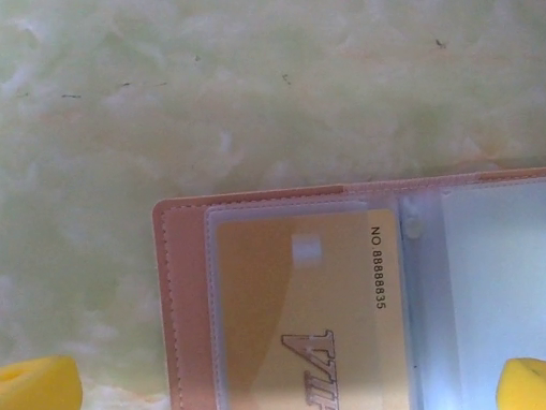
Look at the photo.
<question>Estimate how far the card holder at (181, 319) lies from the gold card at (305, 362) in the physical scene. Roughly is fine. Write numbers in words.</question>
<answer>four centimetres</answer>
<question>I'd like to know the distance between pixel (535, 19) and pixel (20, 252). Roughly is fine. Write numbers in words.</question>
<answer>nineteen centimetres</answer>
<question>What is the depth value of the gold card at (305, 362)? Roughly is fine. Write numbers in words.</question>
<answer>thirteen centimetres</answer>
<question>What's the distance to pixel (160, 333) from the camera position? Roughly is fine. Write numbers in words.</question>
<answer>thirteen centimetres</answer>
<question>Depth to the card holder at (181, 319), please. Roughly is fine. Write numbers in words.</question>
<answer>thirteen centimetres</answer>
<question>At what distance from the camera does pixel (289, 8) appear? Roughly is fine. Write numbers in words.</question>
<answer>fourteen centimetres</answer>
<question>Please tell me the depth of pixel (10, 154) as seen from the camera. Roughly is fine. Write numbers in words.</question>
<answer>thirteen centimetres</answer>
